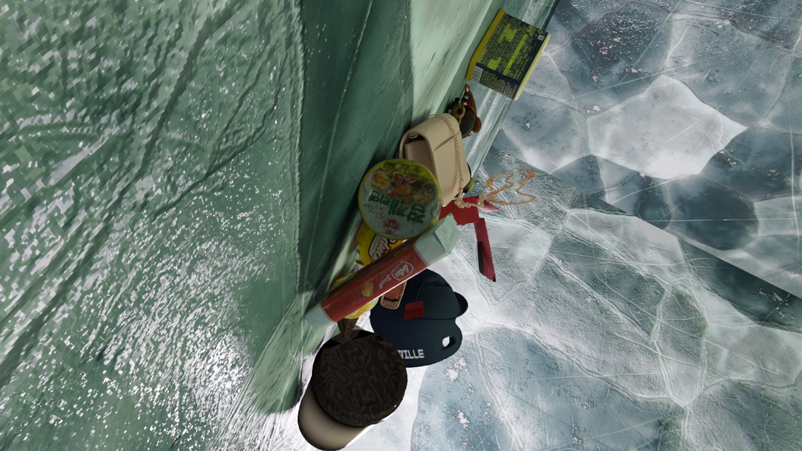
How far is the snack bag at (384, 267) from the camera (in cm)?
74.1
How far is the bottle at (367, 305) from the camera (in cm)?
86.7
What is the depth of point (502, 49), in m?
1.03
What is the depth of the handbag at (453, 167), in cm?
84.0
